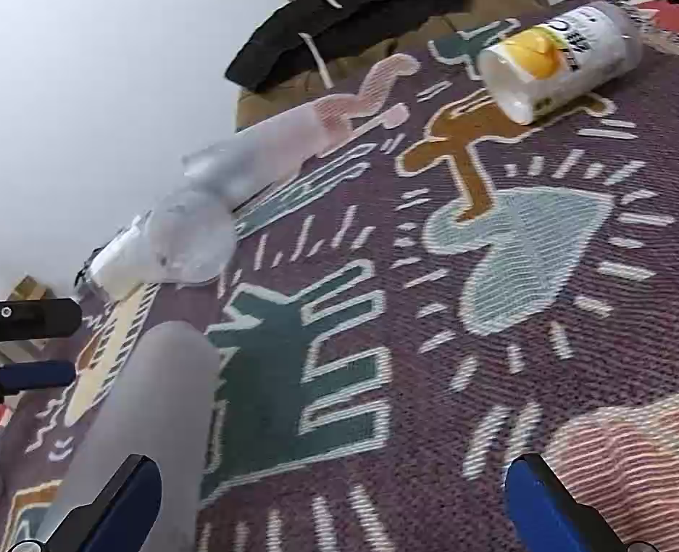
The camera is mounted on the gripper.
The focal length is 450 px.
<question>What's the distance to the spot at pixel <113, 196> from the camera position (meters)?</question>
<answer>1.991 m</answer>
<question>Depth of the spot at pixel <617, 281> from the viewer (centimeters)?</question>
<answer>16.9 cm</answer>
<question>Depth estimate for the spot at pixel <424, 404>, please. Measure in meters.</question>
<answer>0.184 m</answer>
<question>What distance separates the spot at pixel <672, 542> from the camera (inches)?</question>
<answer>3.5 in</answer>
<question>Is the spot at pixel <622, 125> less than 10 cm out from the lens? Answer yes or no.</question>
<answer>no</answer>
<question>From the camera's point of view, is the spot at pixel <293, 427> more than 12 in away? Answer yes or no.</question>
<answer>no</answer>
